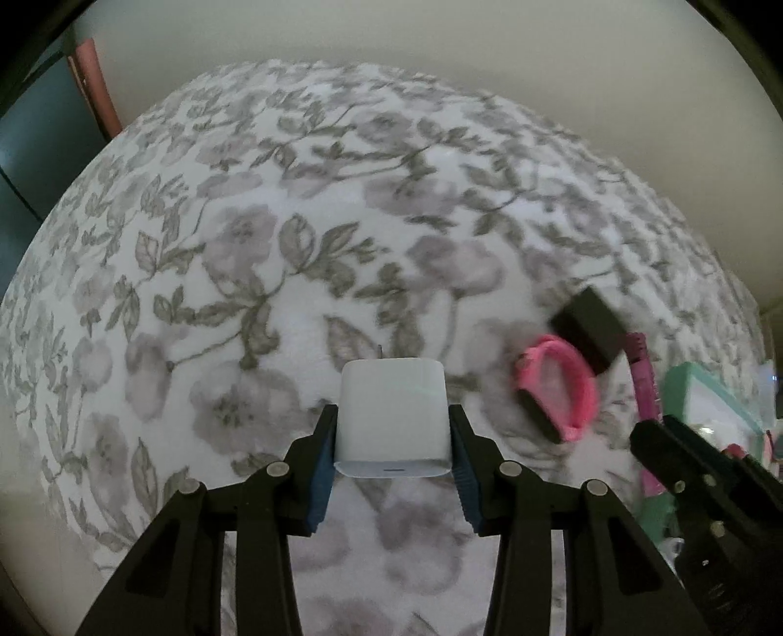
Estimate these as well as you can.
Between the floral bedcover and the white charger, the greater distance from the camera belongs to the floral bedcover.
Between the floral bedcover at (x=284, y=219) and the white charger at (x=392, y=409), the distance is 16.7 cm.
The real-world width of the white charger is close to 4.1 cm.
